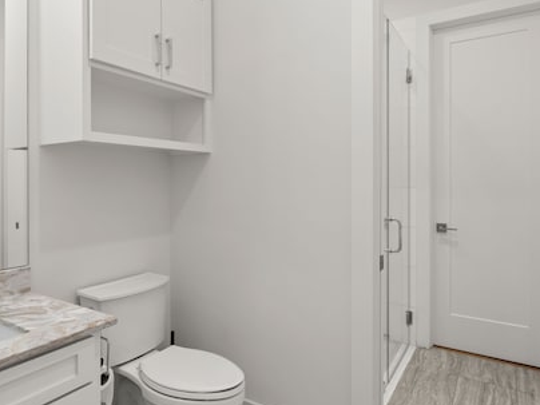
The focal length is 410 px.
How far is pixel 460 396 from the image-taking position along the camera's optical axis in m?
2.48

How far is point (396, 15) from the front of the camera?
3.09 meters

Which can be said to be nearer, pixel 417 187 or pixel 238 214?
pixel 238 214

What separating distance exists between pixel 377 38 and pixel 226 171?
35.2 inches

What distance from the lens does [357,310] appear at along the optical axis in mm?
1704

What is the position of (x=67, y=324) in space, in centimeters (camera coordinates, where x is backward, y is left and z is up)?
(-118, 61, -36)

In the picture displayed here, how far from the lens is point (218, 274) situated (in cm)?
207

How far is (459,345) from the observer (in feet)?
10.1

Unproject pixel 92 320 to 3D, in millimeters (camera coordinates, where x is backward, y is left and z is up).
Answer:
(-1214, 547, -361)

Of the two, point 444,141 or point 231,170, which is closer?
point 231,170

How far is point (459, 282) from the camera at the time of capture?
122 inches

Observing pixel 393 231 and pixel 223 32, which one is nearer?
pixel 223 32

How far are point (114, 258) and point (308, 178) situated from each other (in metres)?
0.97

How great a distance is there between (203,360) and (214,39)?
1522 millimetres

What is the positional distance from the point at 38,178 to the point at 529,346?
309 centimetres

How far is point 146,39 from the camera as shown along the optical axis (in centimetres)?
161

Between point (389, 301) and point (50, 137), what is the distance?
1.98 meters

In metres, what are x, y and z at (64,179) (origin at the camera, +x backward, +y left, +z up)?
(-1.62, 0.86, 0.10)

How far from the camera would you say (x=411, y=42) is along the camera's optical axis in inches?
120

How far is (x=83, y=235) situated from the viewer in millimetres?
1710

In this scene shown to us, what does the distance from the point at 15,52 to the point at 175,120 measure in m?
0.86
